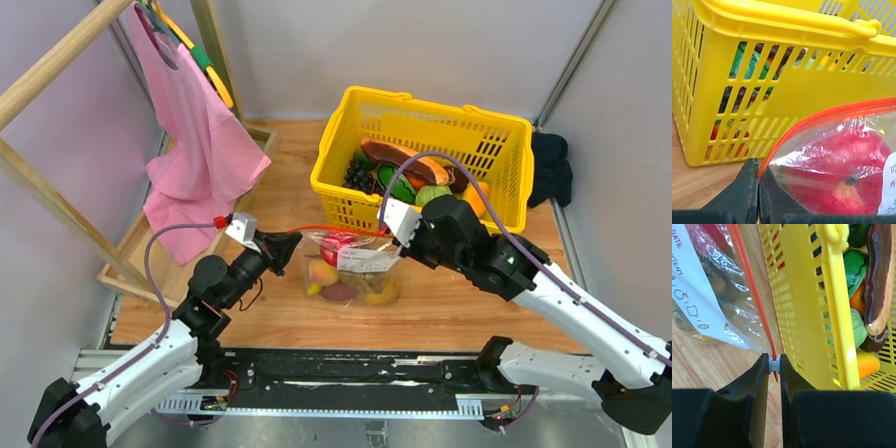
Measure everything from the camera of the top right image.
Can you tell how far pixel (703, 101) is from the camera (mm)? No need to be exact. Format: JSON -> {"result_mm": 255}
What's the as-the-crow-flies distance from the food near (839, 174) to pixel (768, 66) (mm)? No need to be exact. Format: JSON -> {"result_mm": 122}
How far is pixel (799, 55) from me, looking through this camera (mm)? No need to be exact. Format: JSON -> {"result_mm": 260}
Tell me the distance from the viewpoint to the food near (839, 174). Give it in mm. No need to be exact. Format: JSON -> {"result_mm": 180}
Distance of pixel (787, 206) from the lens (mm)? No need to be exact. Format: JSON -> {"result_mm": 84}
